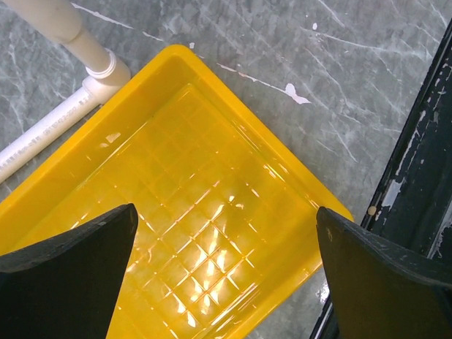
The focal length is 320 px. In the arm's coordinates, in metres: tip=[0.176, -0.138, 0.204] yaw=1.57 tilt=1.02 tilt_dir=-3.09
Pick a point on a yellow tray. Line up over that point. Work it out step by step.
Yellow tray: pixel (173, 152)
Where the gripper would land: (248, 216)
Offset right in the image ≈ -0.084 m
Offset up in the image ≈ 0.070 m
Image right, in the arm's axes = (cos(yaw), sin(yaw)) = (cos(1.57), sin(1.57)) = (0.001, 1.000)
Image up, in the arm's axes = (-sin(yaw), cos(yaw)) = (-1.000, 0.001)
Move = offset right * image right + offset up * image up = -0.084 * (0.001, 1.000) + 0.070 * (-1.000, 0.001) = (-0.070, -0.084) m
Goal = tip + move = (0.176, -0.138) + (-0.070, -0.084) = (0.106, -0.222) m
Distance to move = sqrt((-0.070)^2 + (-0.084)^2) = 0.109 m
Lined up to begin with (within 0.02 m)? 0.109 >= 0.02, so no
